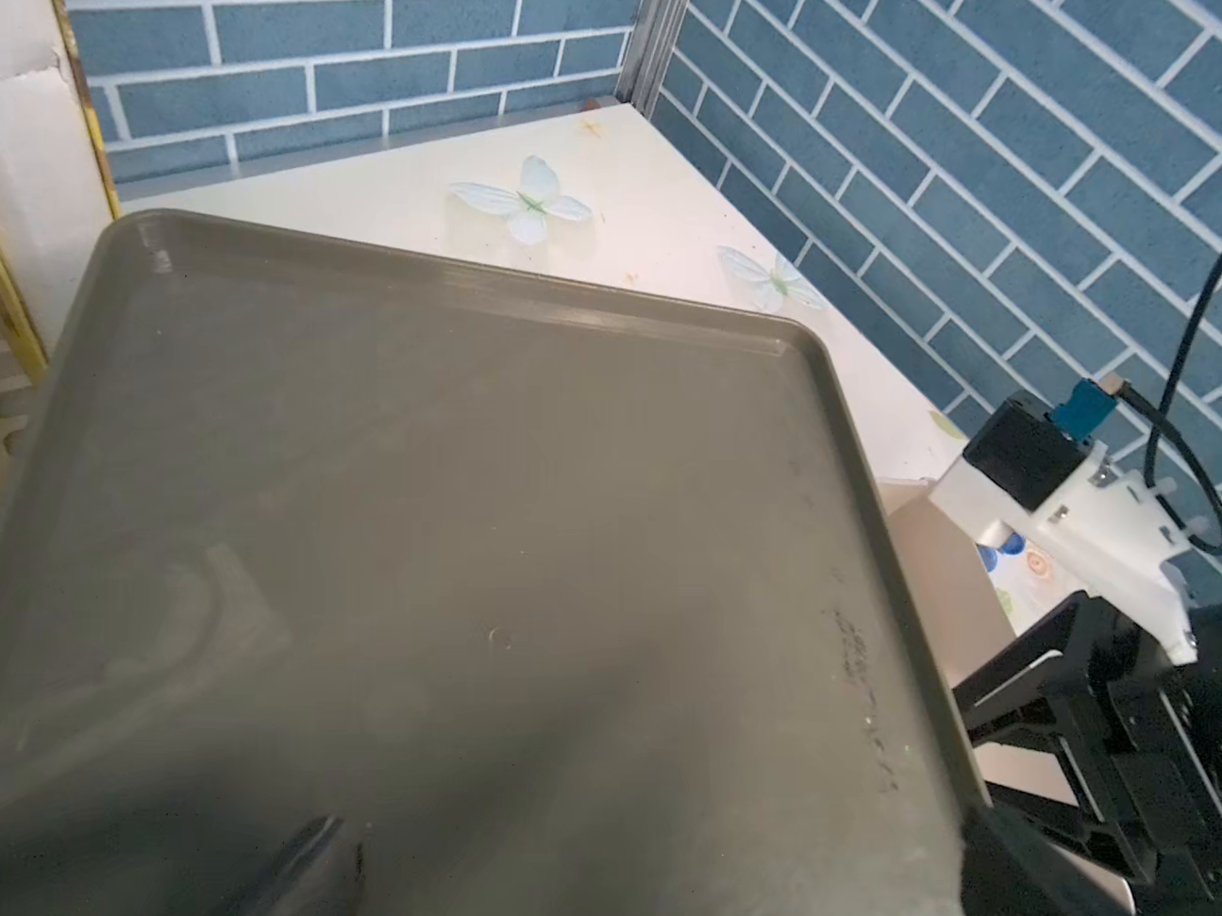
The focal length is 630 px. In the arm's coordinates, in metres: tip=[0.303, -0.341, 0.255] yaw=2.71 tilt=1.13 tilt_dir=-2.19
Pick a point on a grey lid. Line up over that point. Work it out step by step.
Grey lid: pixel (436, 554)
Spot straight below the gripper: (593, 851)
Error right in the picture ≈ -0.039 m
Error up in the picture ≈ 0.052 m
Picture right, in the arm's axes = (cos(yaw), sin(yaw)) = (cos(2.71), sin(2.71)) = (-0.908, 0.418)
Picture up, in the arm's axes = (-sin(yaw), cos(yaw)) = (-0.418, -0.908)
Move = error right * picture right + error up * picture up = -0.039 * (-0.908, 0.418) + 0.052 * (-0.418, -0.908) = (0.014, -0.064) m
Goal = tip + move = (0.303, -0.341) + (0.014, -0.064) = (0.317, -0.405) m
Length of the move = sqrt(0.014^2 + (-0.064)^2) = 0.066 m
Lined up to begin with (within 0.02 m)? 0.066 >= 0.02, so no
